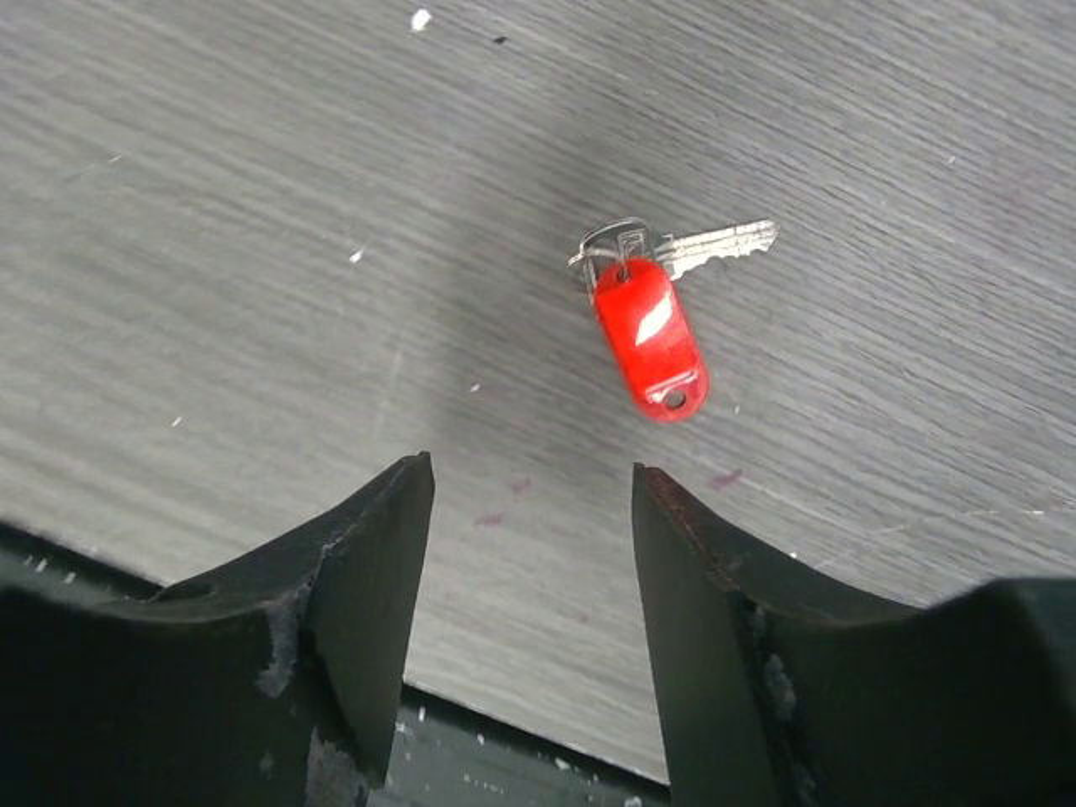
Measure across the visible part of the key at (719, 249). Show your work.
Actual size ≈ 3.2 cm
Edges: (656, 260), (774, 241)
Apparent size = √((774 - 656)² + (260 - 241)²) = 120 px
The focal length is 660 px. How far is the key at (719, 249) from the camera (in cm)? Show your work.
Distance from the camera = focal length × actual size / apparent size = 660 × 3.2 / 120 = 17.6 cm
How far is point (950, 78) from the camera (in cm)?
16.4
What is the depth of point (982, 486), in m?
0.195
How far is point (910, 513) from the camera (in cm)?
19.8
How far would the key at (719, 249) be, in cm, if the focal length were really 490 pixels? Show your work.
Distance from the camera = focal length × actual size / apparent size = 490 × 3.2 / 120 = 13.1 cm
